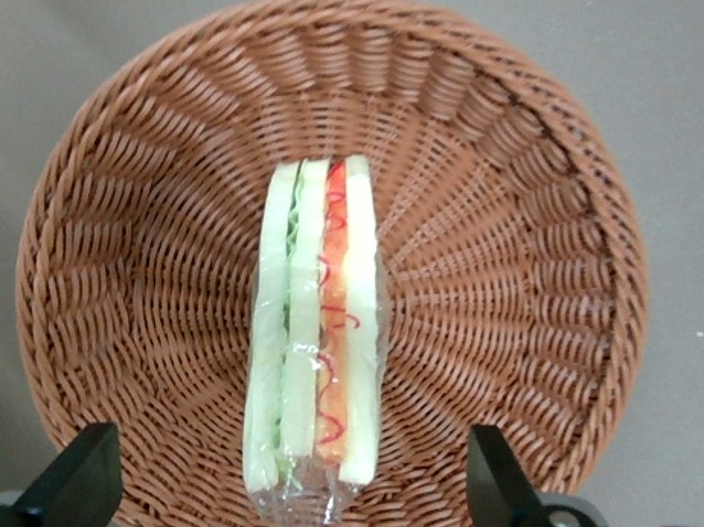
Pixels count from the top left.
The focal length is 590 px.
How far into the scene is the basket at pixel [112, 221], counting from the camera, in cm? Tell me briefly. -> It's about 29.4 cm away.
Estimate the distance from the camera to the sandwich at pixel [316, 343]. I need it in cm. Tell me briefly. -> 22.9 cm from the camera.
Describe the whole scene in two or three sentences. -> A wrapped sandwich with white bread, a green layer and an orange-red layer lies in a woven brown basket. The basket rests on a plain grey surface. Two dark gripper fingers reach in from the bottom of the view.
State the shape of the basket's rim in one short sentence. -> The basket's rim is round.
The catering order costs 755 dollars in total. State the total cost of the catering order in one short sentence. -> The catering order costs 755 dollars in total.
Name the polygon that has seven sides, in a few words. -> A heptagon
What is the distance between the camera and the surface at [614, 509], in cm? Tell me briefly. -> 35.9 cm or so.
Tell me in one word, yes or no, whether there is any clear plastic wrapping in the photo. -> Yes
